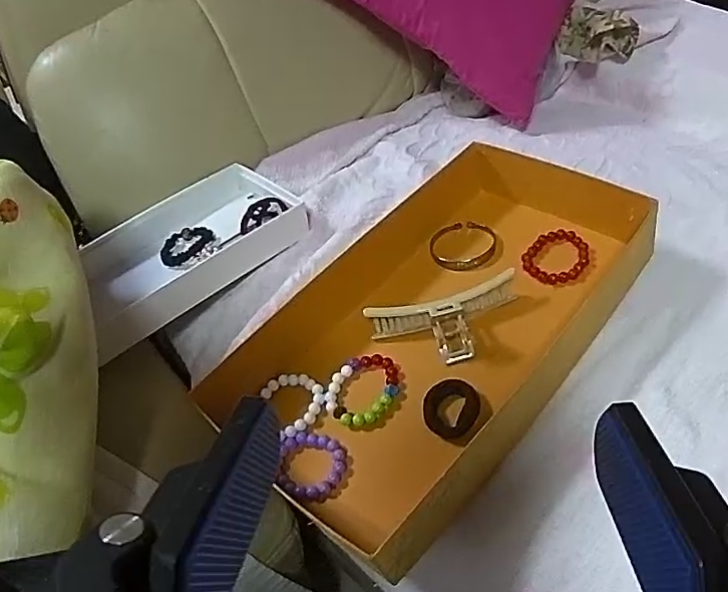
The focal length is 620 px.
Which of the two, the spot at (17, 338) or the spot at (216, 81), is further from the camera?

spot at (216, 81)

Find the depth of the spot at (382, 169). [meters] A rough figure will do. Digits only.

0.70

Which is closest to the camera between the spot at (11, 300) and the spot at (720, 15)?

spot at (11, 300)

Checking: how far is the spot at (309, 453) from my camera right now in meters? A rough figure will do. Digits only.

0.46

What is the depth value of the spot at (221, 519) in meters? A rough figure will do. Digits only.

0.10

